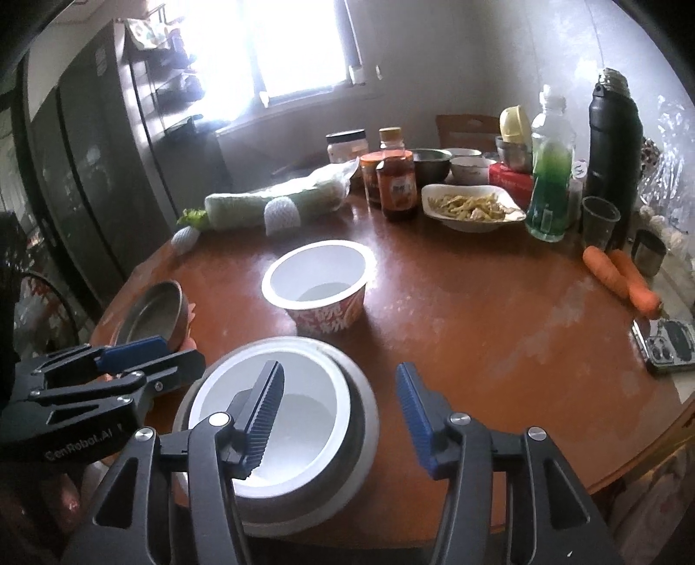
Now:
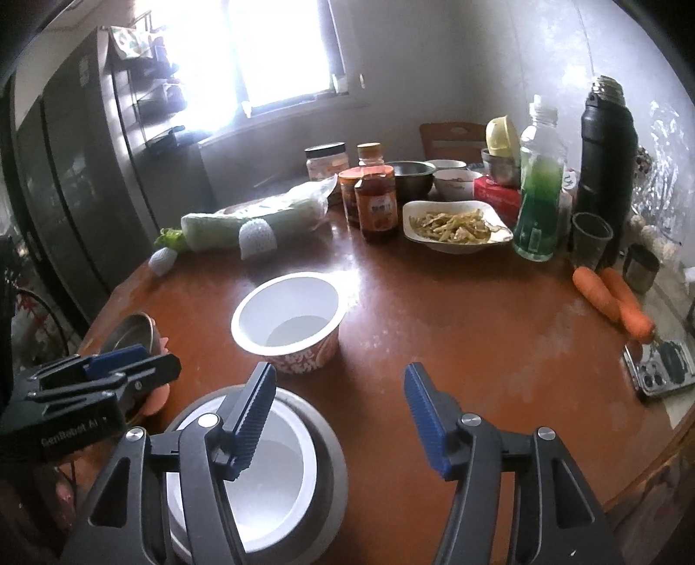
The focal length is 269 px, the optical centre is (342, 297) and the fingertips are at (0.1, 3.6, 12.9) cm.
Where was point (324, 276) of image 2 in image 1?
[350, 244]
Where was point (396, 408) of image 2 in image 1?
[421, 364]
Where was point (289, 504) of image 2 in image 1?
[314, 454]
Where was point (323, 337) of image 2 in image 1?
[352, 293]
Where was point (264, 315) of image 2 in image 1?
[294, 279]
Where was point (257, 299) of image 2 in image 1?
[286, 264]
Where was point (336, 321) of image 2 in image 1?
[364, 281]
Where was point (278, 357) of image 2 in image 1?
[308, 313]
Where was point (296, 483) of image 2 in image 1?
[324, 434]
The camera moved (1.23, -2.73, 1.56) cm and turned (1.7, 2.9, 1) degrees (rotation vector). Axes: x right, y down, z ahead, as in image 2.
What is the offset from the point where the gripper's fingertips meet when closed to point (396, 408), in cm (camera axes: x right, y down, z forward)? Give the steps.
Match in image 1: (421, 364)
Lens distortion: too large to triangulate
Depth by eye ≈ 20.1 cm
Right of the camera ≈ 4.3 cm
Down from the camera ≈ 8.9 cm
Offset = (right, down, depth) − fingertips = (4.3, 8.9, 20.1) − (0.1, 3.6, 12.9) = (4.2, 5.3, 7.2) cm
Between the fingers? no
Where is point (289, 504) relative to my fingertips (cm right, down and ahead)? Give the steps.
Match in image 1: (314, 454)
Lens distortion: too large to triangulate
Depth by eye ≈ 14.4 cm
Right of the camera ≈ -3.8 cm
Down from the camera ≈ 14.5 cm
Offset = (right, down, depth) − fingertips = (-3.8, 14.5, 14.4) − (0.1, 3.6, 12.9) = (-3.9, 10.9, 1.5) cm
Between the fingers? no
